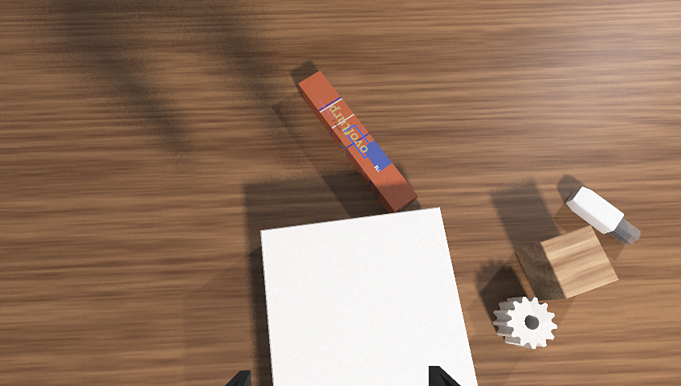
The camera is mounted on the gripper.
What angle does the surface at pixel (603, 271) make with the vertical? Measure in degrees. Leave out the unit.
90
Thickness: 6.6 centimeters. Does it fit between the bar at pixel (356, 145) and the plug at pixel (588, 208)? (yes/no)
yes
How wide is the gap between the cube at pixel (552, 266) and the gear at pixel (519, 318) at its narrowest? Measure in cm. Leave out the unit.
0.6
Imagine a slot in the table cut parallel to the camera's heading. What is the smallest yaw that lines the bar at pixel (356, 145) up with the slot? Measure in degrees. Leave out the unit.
39
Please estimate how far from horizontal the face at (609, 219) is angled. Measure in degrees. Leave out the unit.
1
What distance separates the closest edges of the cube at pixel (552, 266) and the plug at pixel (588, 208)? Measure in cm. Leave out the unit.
1.9
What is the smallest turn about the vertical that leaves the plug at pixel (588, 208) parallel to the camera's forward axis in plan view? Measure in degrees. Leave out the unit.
53
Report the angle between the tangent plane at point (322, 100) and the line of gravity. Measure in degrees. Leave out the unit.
90
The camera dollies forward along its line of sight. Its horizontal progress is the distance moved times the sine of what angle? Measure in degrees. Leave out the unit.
17
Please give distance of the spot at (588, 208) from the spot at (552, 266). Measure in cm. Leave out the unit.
6.3
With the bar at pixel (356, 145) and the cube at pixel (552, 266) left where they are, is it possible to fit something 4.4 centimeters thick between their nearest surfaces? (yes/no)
yes
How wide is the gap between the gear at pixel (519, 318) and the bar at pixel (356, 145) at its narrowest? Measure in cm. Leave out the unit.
8.5
